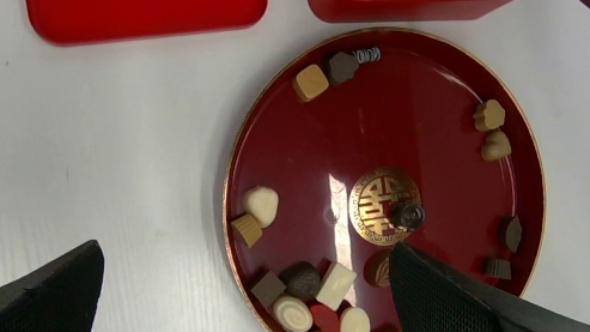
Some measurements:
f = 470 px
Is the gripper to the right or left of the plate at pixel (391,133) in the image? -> Left.
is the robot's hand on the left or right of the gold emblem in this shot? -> Left.
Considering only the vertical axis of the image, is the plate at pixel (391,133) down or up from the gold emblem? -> Up.
